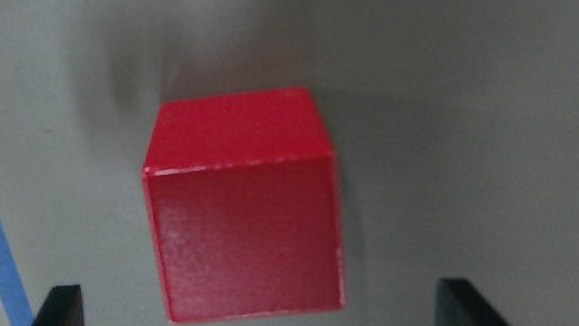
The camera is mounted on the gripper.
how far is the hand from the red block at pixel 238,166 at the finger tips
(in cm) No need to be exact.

4 cm

